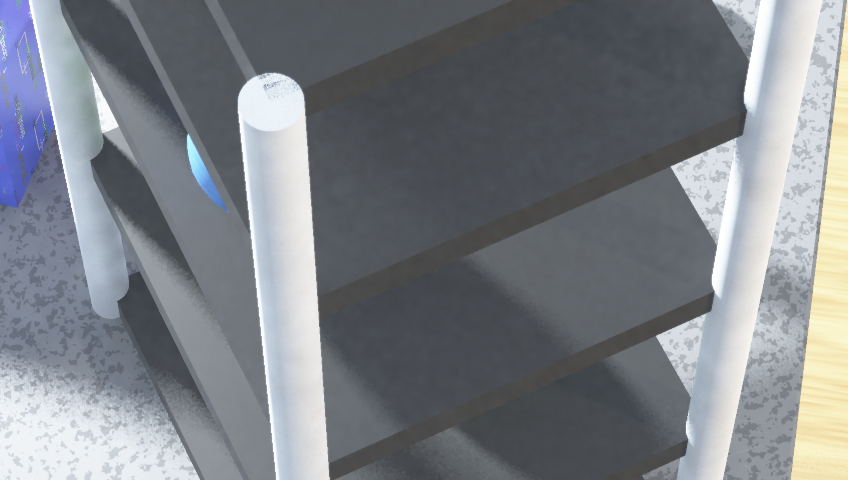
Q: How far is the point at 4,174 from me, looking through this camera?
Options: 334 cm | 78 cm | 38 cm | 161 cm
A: 161 cm
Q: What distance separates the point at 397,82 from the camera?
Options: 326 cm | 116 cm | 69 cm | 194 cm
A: 116 cm
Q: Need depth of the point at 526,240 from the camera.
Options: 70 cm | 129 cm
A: 129 cm
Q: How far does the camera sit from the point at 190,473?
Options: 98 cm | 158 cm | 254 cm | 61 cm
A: 158 cm
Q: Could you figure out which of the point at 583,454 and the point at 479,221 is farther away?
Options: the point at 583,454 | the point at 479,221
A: the point at 583,454
